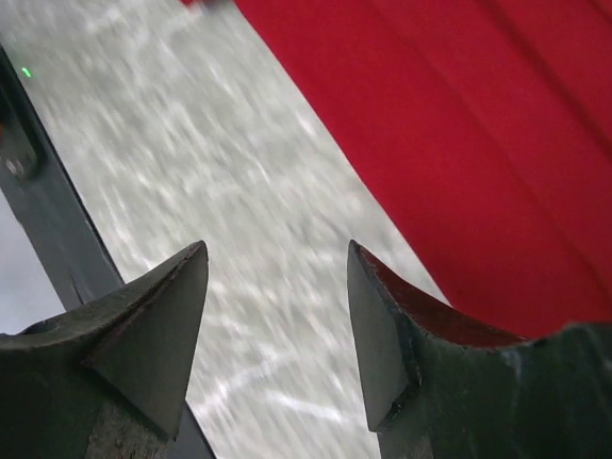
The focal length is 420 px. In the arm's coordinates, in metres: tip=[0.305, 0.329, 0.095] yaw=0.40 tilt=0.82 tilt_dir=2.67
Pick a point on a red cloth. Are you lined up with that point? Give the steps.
Red cloth: pixel (460, 69)
Where the gripper would land, going straight down: (368, 202)
Offset right in the picture ≈ 0.039 m
Offset up in the picture ≈ 0.064 m
Picture right, in the arm's axes = (cos(yaw), sin(yaw)) = (cos(0.40), sin(0.40)) = (0.921, 0.389)
Picture up, in the arm's axes = (-sin(yaw), cos(yaw)) = (-0.389, 0.921)
Move = offset right × picture right + offset up × picture up = 0.039 × (0.921, 0.389) + 0.064 × (-0.389, 0.921) = (0.011, 0.074) m
Goal = tip + move = (0.305, 0.329) + (0.011, 0.074) = (0.316, 0.403) m
Distance to move = √(0.011² + 0.074²) = 0.075 m
Lined up (within 0.02 m)? 0.075 ≥ 0.02, so no
